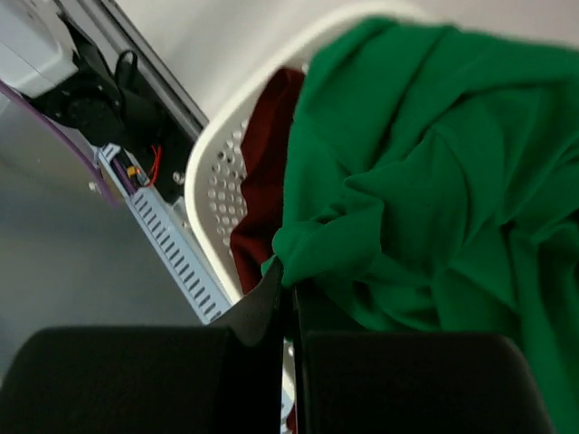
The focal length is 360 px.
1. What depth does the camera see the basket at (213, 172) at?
approximately 0.318 m
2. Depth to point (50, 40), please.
approximately 0.264 m
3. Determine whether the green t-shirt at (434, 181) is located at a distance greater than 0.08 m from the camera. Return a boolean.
true
